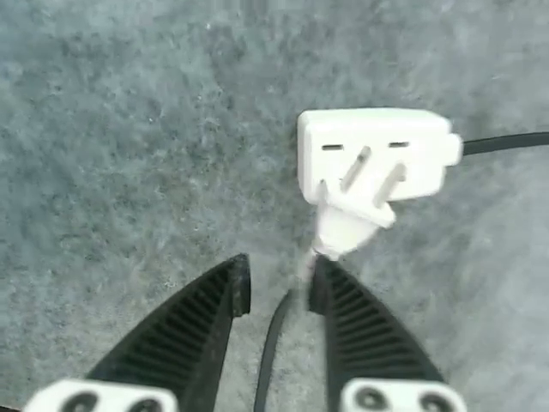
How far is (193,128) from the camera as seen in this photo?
14.2 centimetres

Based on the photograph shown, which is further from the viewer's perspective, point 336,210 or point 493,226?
point 493,226

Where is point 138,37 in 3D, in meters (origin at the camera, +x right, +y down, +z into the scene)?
(-0.049, -0.057, 0.130)

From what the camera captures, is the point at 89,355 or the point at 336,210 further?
the point at 89,355

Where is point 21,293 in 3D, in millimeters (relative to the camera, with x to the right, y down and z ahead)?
(-111, 37, 164)

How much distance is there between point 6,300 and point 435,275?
18.5 cm

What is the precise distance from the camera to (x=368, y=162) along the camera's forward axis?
0.420ft

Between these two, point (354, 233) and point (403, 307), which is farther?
point (403, 307)

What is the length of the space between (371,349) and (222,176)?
8.6 centimetres

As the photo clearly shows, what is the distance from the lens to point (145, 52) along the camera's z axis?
132mm

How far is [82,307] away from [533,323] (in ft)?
0.665

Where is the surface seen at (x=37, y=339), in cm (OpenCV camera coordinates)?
(-11.0, 6.0, 17.4)

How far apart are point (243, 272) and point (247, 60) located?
0.072m

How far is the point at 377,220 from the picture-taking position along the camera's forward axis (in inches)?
5.12

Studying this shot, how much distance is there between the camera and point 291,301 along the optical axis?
0.171 meters

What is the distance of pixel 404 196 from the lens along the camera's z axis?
13.4 cm

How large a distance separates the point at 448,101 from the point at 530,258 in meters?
0.080

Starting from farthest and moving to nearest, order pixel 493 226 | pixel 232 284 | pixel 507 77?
pixel 493 226
pixel 507 77
pixel 232 284

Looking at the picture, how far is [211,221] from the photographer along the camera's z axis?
0.155 meters

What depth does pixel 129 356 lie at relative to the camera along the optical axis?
8.4 centimetres

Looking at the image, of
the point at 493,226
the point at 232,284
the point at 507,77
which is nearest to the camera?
the point at 232,284

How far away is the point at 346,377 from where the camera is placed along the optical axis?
0.080 metres
